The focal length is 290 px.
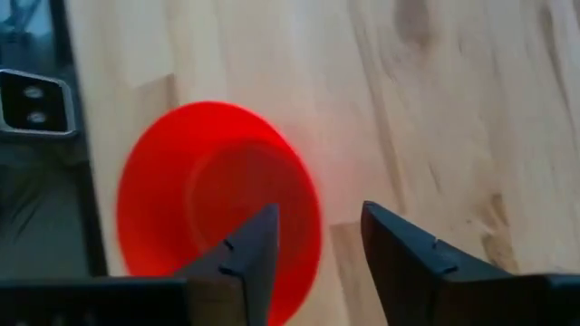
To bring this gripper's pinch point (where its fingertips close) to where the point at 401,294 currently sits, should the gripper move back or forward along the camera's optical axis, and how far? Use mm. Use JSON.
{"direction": "back", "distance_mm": 35}

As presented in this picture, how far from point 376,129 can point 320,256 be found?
7.8 cm

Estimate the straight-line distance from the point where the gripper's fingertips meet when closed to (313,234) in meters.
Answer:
0.060

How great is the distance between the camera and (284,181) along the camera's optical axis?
6.55 inches

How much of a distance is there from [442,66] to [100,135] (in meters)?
0.242

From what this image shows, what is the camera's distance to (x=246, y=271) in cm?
6.0

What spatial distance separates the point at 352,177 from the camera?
16.3cm

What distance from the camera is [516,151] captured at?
137 millimetres

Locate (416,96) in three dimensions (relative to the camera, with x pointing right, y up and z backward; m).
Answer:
(0.063, 0.035, -0.152)

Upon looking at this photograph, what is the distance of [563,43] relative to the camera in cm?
13.1

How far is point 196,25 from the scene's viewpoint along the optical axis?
197 mm

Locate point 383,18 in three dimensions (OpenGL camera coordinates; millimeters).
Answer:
(48, 78, -157)

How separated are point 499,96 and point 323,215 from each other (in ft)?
0.348

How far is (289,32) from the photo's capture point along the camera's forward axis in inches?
6.88

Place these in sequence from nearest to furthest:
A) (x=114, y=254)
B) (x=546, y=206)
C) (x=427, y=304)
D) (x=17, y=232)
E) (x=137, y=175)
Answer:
(x=427, y=304), (x=546, y=206), (x=137, y=175), (x=114, y=254), (x=17, y=232)

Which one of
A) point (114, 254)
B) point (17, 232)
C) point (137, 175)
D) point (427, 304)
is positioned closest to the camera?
point (427, 304)

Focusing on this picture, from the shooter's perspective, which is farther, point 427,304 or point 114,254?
point 114,254

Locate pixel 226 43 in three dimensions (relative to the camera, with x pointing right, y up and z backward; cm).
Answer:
(-4.4, 7.8, -19.0)

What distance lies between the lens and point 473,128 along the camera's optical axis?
14.3 cm

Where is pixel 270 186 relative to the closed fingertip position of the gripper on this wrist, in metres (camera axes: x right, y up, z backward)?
(-0.024, 0.006, -0.060)

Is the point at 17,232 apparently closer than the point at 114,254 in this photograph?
No

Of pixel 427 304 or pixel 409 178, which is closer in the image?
pixel 427 304

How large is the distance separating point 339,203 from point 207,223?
8.3cm

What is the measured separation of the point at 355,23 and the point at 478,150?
0.302 feet

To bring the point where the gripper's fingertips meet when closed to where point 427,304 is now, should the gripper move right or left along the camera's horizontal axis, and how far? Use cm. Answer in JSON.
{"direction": "right", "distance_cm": 1.8}

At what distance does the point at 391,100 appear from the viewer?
15.6cm

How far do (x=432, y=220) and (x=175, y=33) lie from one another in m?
0.202
